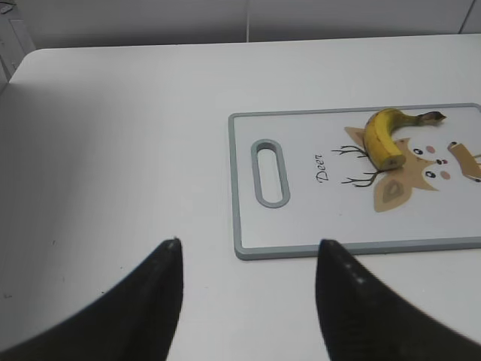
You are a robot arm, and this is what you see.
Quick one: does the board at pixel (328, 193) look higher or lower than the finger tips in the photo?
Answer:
In the photo, the board at pixel (328, 193) appears higher than the finger tips.
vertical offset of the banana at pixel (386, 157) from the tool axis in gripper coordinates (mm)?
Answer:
You'd move 69 millimetres down.
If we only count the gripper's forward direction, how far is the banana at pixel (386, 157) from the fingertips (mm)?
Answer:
About 315 millimetres, forward only.
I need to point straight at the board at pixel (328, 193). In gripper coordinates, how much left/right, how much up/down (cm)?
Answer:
Move 9.7 centimetres right and 10.8 centimetres down.
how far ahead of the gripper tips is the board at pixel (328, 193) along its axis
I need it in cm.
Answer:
About 29.6 centimetres, forward only.
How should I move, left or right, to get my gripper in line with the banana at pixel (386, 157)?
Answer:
Easy: right.
